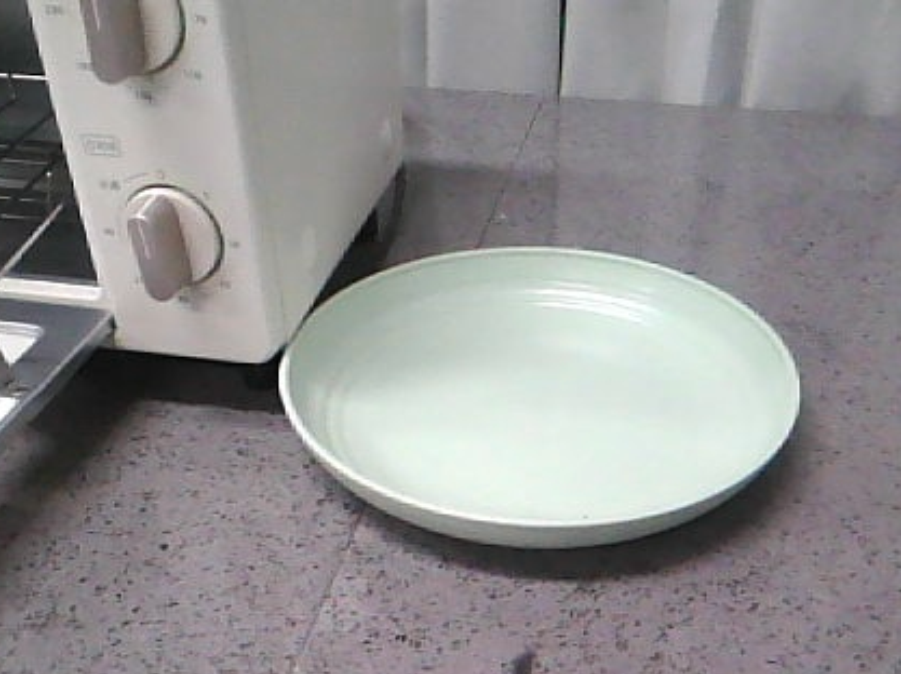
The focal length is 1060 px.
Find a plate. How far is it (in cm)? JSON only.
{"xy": [517, 398], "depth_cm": 43.2}
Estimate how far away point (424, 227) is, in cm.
56.8
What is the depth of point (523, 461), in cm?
39.9
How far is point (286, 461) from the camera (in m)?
0.404
